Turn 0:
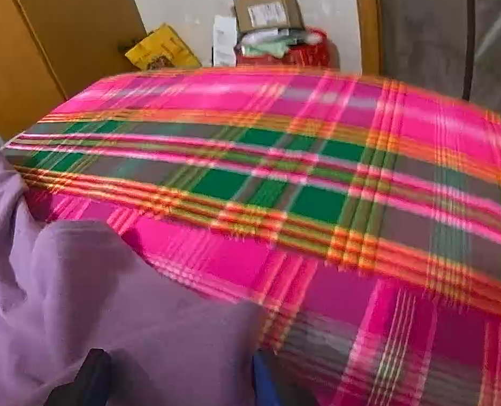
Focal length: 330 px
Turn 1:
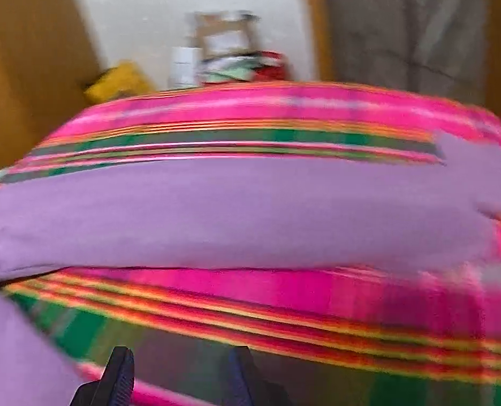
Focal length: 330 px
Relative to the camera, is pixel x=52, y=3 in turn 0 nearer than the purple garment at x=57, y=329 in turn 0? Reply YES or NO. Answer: NO
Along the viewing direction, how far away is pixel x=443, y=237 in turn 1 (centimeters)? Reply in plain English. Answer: Depth: 20.2 cm.
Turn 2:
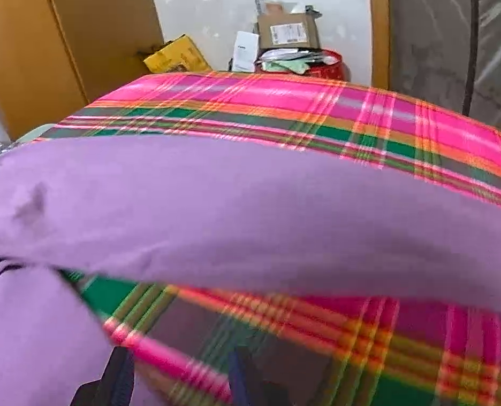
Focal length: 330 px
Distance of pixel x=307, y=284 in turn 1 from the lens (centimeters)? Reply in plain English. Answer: Approximately 20.3 cm.
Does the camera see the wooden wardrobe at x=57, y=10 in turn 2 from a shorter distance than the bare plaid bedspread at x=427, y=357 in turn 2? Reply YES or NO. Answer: NO
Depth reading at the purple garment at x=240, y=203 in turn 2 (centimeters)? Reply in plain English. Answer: Maybe 26.5 cm.
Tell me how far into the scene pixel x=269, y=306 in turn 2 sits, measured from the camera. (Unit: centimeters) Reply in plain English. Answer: About 19.2 cm from the camera.
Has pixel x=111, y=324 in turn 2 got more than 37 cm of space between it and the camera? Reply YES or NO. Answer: NO
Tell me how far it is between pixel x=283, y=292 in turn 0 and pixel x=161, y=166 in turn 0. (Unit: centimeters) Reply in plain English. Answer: Around 17.5 cm, point to point.
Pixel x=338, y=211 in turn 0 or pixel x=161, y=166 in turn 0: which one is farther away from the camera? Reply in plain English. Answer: Probably pixel x=161, y=166 in turn 0.
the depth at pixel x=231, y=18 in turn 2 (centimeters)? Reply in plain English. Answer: About 127.1 cm from the camera.
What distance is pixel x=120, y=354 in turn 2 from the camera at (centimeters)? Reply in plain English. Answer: The camera is 9.8 cm from pixel x=120, y=354 in turn 2.
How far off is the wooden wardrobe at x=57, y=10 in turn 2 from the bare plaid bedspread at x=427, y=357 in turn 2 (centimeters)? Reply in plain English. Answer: I'd say 131.8 cm.
